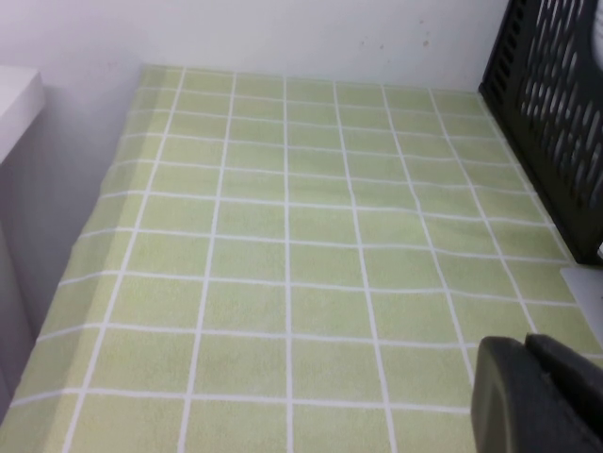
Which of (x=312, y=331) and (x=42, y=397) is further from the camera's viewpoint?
(x=312, y=331)

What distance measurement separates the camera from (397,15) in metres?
0.554

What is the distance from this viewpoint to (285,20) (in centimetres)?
55.0

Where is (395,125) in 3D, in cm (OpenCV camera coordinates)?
(8.5, -9.8, 53.0)

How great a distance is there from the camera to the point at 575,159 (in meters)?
0.423

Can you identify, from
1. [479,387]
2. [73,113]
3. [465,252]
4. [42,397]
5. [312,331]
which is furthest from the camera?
[73,113]

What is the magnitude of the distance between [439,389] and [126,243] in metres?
0.207

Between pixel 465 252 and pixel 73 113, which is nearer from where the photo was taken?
pixel 465 252

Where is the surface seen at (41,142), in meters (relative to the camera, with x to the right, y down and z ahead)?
(-0.277, -0.096, 0.612)

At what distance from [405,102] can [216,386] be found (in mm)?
380

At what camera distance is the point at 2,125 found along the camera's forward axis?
1.522ft

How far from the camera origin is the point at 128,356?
0.295 metres

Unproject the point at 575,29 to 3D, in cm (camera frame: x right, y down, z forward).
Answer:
(20.6, -15.4, 43.8)

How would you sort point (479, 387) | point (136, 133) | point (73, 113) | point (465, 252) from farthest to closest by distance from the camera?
point (73, 113) → point (136, 133) → point (465, 252) → point (479, 387)

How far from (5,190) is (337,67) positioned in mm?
396

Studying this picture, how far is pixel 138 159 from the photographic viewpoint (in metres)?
0.437

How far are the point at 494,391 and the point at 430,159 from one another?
1.329ft

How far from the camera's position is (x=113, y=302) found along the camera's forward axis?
1.059ft

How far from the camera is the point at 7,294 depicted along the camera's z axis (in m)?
0.640

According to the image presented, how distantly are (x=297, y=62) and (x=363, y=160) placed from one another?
0.162 m

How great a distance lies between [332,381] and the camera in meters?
0.298

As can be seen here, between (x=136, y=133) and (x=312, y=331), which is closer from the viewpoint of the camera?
(x=312, y=331)

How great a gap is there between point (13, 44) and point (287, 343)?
0.423m
